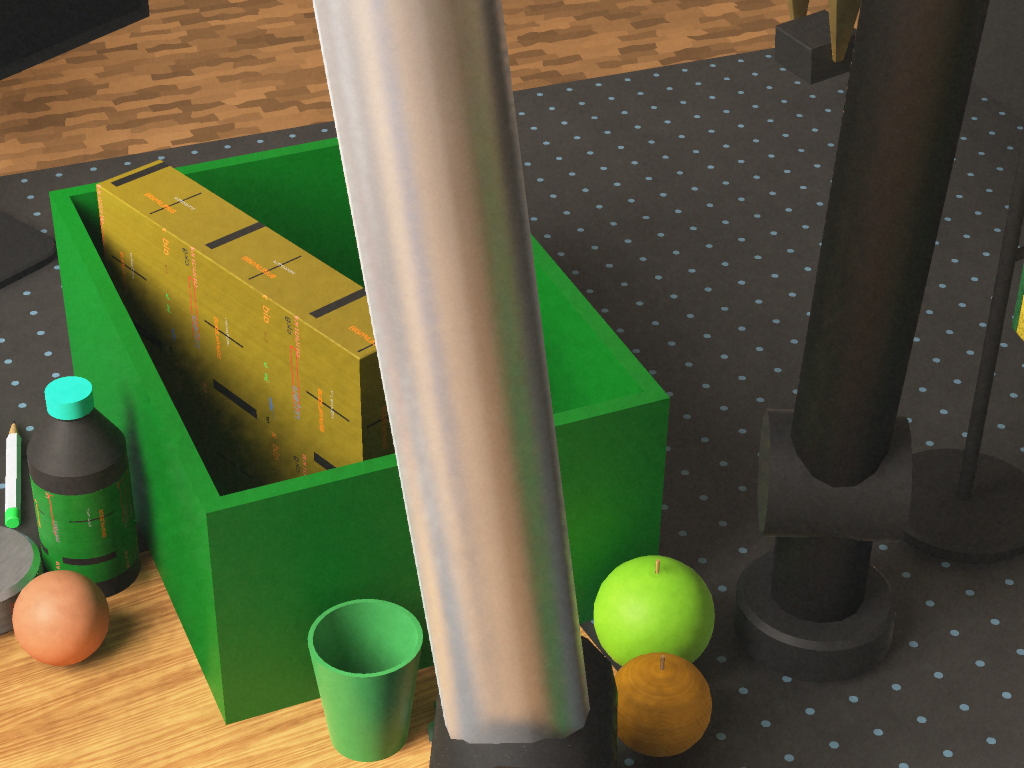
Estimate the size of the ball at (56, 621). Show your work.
Real size ≈ 5.9 cm
Edges: (27, 652), (94, 584)
Size in pixels = √((94 − 27)² + (652 − 584)²) = 95 px
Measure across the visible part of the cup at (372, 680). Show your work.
Real size ≈ 5.8 cm
Edges: (317, 680), (415, 680)
Size in pixels = 415 − 317 = 98 px
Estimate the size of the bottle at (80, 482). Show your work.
Real size ≈ 14.3 cm
Edges: (66, 377), (94, 582)
Size in pixels = √((94 − 66)² + (582 − 377)²) = 207 px
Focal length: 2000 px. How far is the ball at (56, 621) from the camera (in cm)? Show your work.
Distance = focal length × real size / size in pixels = 2000 × 5.9 / 95 = 124.2 cm
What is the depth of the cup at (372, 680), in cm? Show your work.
Distance = focal length × real size / size in pixels = 2000 × 5.8 / 98 = 118.4 cm
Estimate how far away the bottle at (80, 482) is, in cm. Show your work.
Distance = focal length × real size / size in pixels = 2000 × 14.3 / 207 = 138.2 cm
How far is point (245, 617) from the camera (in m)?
1.206
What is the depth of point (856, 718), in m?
1.263
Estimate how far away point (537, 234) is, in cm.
174.1
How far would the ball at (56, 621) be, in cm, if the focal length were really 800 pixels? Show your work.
Distance = focal length × real size / size in pixels = 800 × 5.9 / 95 = 49.7 cm
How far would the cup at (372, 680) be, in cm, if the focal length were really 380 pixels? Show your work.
Distance = focal length × real size / size in pixels = 380 × 5.8 / 98 = 22.5 cm
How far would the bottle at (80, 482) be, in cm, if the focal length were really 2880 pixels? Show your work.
Distance = focal length × real size / size in pixels = 2880 × 14.3 / 207 = 199.0 cm
